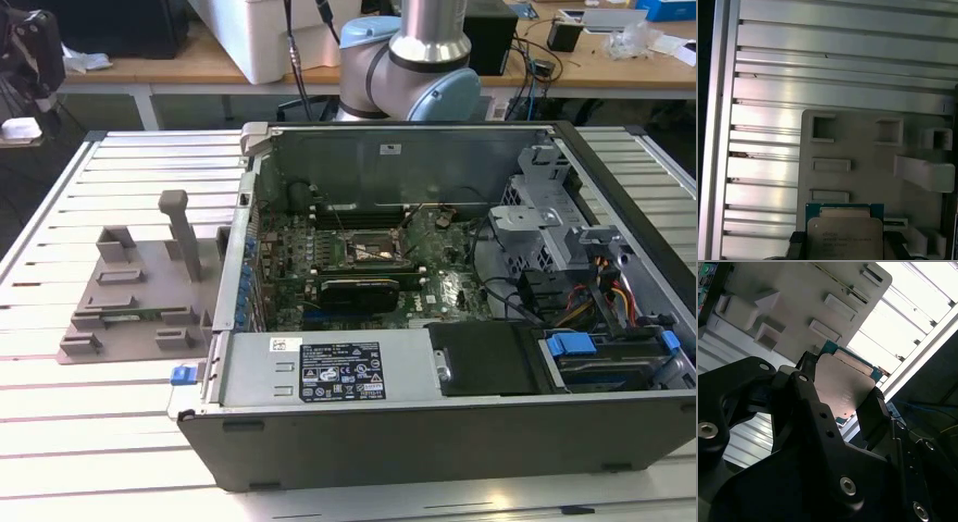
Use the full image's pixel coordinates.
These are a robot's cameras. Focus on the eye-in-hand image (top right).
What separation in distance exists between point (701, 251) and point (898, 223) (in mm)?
295

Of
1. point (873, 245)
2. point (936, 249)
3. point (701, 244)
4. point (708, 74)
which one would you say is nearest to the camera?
point (873, 245)

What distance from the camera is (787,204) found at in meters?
0.396

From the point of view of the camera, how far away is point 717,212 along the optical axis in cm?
39.2

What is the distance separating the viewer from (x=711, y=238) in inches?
15.43

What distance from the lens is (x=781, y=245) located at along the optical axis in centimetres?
39.5

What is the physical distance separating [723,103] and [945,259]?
0.405m

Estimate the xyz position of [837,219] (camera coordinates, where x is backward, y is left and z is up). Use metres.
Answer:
(-0.147, -0.006, -0.050)

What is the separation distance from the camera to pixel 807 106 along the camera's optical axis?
1.323ft

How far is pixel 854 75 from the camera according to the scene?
406mm

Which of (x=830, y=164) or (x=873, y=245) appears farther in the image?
(x=830, y=164)

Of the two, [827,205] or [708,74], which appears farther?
[708,74]

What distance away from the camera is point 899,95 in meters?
0.406

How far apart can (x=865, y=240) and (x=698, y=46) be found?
1.325 m

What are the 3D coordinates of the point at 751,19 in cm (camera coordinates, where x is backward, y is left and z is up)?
(-40.5, 11.5, 16.7)

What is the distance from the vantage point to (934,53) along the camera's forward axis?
1.346ft

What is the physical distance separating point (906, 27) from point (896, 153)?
0.192m

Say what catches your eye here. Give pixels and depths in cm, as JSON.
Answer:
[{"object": "cpu", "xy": [844, 243], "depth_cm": 14.6}, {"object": "grey fixture", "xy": [849, 152], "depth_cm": 39.4}, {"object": "slatted tabletop", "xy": [836, 62], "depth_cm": 40.6}]
